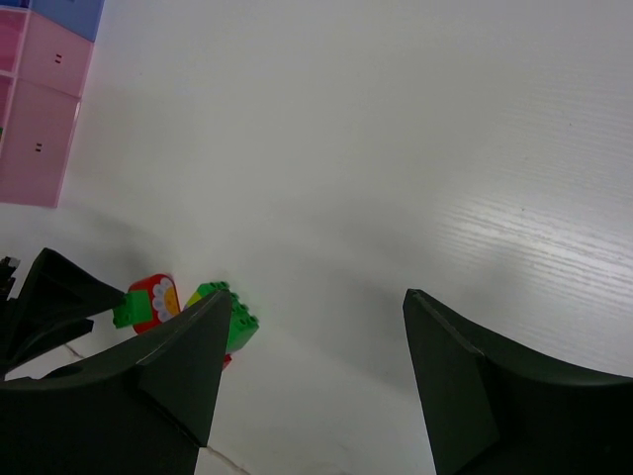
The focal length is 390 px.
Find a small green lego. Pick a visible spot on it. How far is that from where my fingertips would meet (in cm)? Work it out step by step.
Where the fingertips would meet: pixel (316, 299), depth: about 14.9 cm
Small green lego: pixel (135, 312), depth: about 37.5 cm
Forward = object depth - fingertip depth = 37.5 - 14.9 = 22.6 cm
Right of the fingertips: about -18.0 cm
Down from the fingertips: about 4.6 cm
Straight-line distance = sqrt(forward^2 + right^2 + down^2) = sqrt(22.6^2 + (-18.0)^2 + 4.6^2) = 29.3 cm
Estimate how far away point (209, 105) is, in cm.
41.6
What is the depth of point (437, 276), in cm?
31.2
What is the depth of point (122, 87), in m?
0.475
